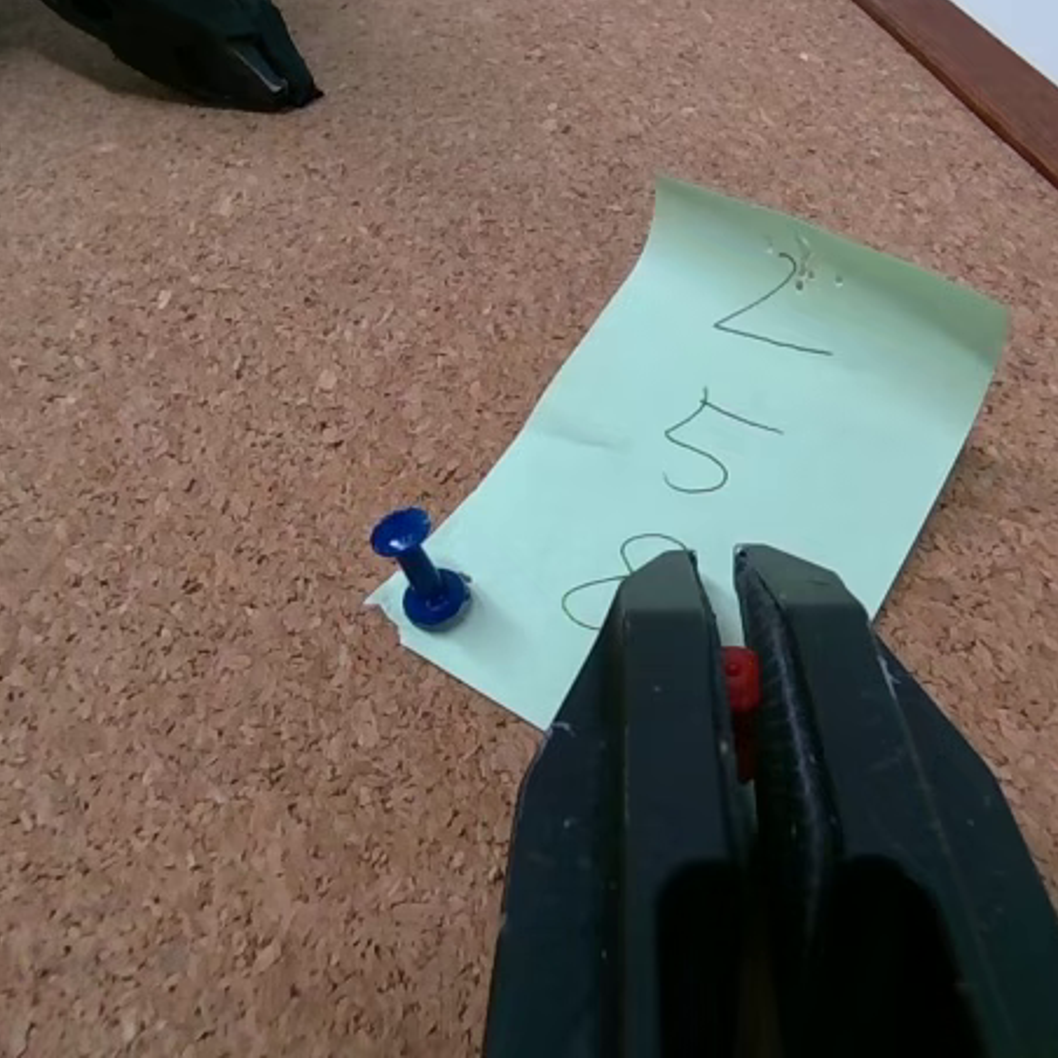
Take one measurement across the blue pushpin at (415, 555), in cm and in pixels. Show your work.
Real size ≈ 1.5 cm
Endpoints: (394, 511), (450, 627)
Size in pixels = sqrt((450 - 394)^2 + (627 - 511)^2) = 129 px
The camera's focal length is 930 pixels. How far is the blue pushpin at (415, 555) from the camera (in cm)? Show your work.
Distance from the camera = focal length * real size / size in pixels = 930 * 1.5 / 129 = 10.8 cm
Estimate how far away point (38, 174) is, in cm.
16.8
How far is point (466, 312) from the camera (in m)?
0.140
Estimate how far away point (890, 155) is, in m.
0.167
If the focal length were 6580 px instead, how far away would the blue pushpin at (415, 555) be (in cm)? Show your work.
Distance from the camera = focal length * real size / size in pixels = 6580 * 1.5 / 129 = 76.5 cm
